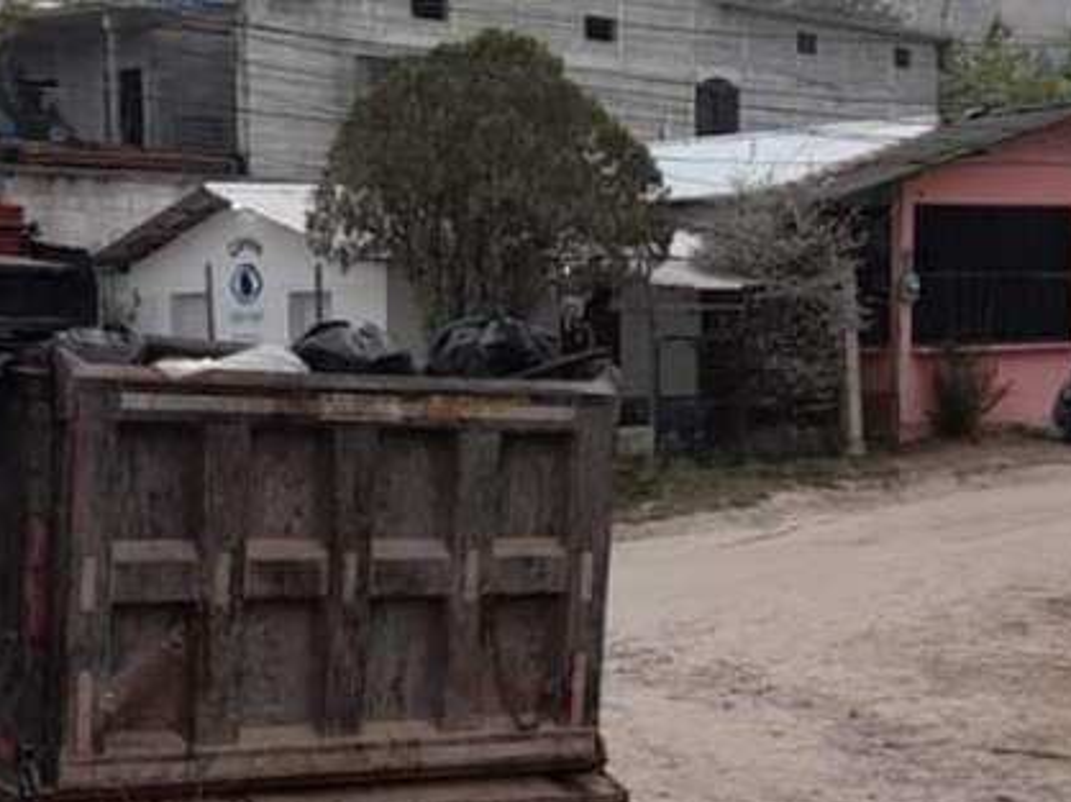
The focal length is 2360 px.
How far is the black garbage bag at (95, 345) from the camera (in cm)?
615.4
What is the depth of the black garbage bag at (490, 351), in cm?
684.4
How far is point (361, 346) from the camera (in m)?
6.551
